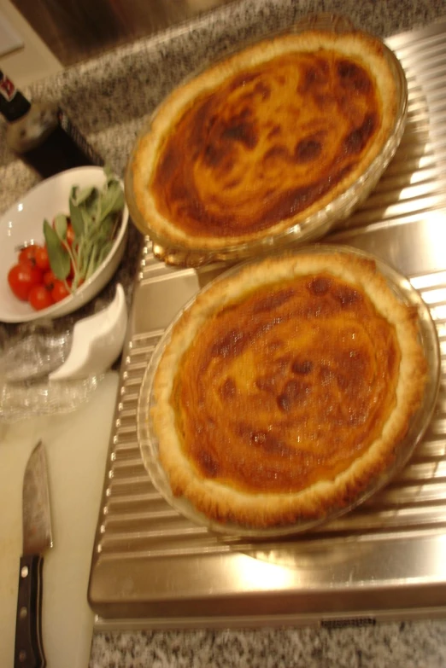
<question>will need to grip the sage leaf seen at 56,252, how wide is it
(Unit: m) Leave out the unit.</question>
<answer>0.020</answer>
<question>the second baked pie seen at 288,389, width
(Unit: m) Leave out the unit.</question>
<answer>0.225</answer>
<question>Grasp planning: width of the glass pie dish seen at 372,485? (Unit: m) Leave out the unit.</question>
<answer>0.232</answer>
